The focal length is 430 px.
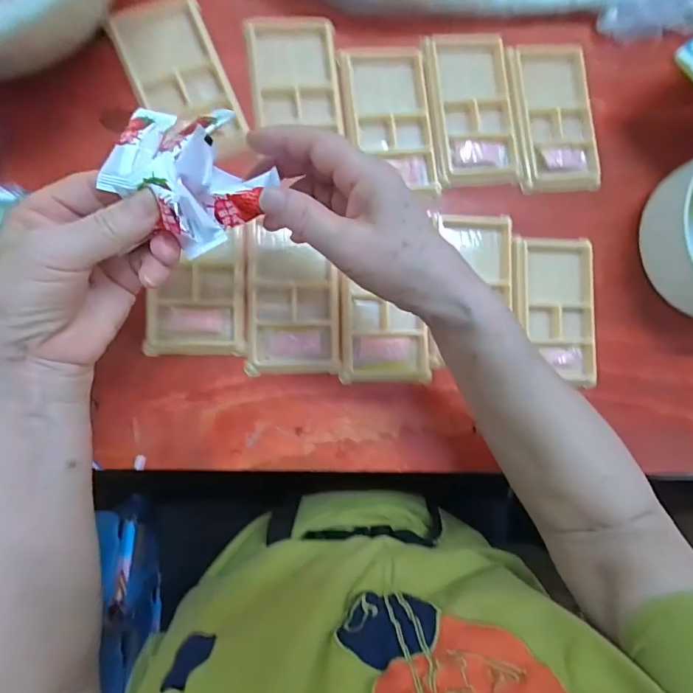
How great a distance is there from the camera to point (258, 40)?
0.368 m

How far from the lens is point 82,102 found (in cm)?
36.4

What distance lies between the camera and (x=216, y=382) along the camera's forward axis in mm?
354

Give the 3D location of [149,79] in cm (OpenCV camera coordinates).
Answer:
(-16.2, -21.9, 35.0)

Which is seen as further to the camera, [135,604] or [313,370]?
[135,604]

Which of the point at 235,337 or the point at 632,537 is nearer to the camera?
the point at 632,537

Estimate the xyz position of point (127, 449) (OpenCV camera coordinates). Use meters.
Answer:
(-0.178, 0.084, 0.346)

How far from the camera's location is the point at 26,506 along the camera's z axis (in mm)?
231

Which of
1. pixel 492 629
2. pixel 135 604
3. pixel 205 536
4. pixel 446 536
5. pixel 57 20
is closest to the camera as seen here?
pixel 492 629

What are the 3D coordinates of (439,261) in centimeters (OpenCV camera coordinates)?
(5.0, -4.6, 23.1)

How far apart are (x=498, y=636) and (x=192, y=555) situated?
321mm

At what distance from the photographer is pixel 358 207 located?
236 mm

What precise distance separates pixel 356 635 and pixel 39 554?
0.602ft

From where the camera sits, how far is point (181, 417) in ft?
1.147

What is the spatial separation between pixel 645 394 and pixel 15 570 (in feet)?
1.682

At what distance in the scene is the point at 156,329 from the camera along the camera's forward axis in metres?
0.347

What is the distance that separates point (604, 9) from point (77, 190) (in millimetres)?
496

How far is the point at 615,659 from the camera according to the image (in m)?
0.213

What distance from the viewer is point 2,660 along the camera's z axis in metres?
0.220

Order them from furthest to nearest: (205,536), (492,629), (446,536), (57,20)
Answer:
(205,536)
(446,536)
(57,20)
(492,629)

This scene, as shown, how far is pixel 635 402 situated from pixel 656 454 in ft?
0.185

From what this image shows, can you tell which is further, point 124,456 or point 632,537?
point 124,456

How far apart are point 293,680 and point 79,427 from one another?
18.2cm
